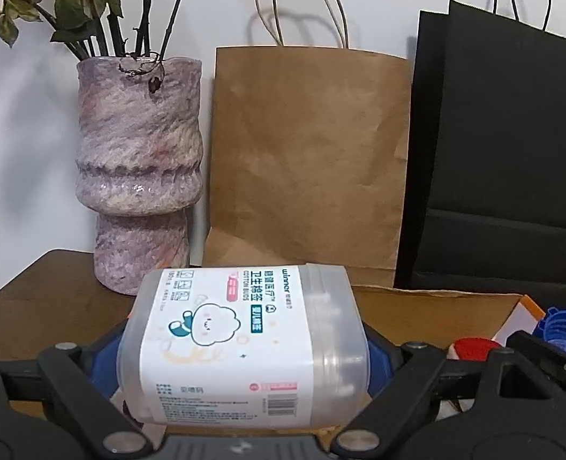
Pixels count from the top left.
Prompt: I'd like the distance from the camera to the spot at pixel (507, 302).
Response: 325 mm from the camera.

Prompt: Estimate the distance that separates the spot at pixel (298, 246) and the spot at pixel (195, 89).
Response: Around 185 mm, point to point.

Prompt: Depth estimate for the spot at pixel (58, 381), please.
Response: Approximately 73 mm.

Prompt: What's the z-distance of the spot at pixel (509, 2) from the camera?
Response: Looks like 380 mm.

Prompt: What's the z-distance of the spot at pixel (298, 246) from the camera?
Response: Maybe 406 mm.

